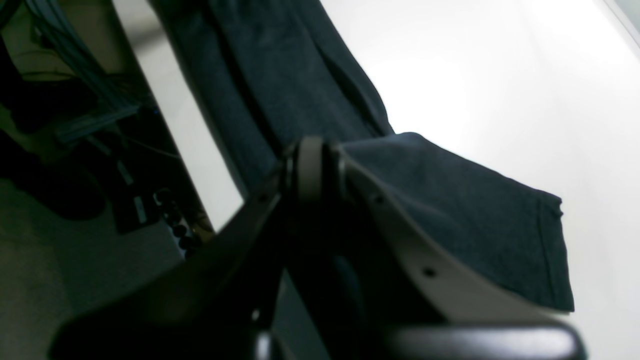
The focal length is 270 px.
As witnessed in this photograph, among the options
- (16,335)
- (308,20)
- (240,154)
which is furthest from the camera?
(16,335)

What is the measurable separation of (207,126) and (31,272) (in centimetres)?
100.4

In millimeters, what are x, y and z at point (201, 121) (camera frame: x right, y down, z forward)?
(-103, -51, 235)

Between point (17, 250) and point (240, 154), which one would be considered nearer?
point (240, 154)

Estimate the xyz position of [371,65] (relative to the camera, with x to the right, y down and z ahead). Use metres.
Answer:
(0.052, -0.119, 0.283)

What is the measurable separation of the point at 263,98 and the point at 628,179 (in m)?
0.40

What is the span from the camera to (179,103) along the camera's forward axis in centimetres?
23.8

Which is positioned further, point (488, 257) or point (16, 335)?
point (16, 335)

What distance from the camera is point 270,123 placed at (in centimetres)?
24.0

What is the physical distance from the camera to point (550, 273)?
0.778 feet

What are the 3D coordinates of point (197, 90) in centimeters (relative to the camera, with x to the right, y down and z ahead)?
(-11.0, -8.0, 24.4)

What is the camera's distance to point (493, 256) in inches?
9.38

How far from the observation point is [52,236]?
0.83 meters

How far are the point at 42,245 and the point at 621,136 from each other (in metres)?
1.33

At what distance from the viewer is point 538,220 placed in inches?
9.95

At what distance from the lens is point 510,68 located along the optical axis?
1.045ft

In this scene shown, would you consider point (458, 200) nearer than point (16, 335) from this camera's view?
Yes

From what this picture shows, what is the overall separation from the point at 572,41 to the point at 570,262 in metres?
0.30

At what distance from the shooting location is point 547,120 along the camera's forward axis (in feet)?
0.99

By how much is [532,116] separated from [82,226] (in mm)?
1150

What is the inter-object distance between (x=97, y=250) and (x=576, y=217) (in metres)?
1.12

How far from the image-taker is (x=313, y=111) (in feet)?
0.83

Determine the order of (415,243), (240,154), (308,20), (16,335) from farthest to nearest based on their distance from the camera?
(16,335) > (308,20) > (240,154) > (415,243)
